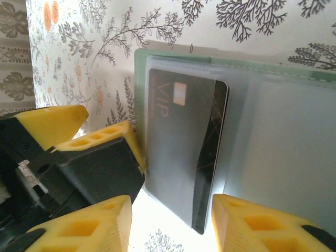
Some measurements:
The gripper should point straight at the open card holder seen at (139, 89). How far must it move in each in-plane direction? 0.8 inches left, 1.4 inches up
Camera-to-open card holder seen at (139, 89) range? 5.5 inches
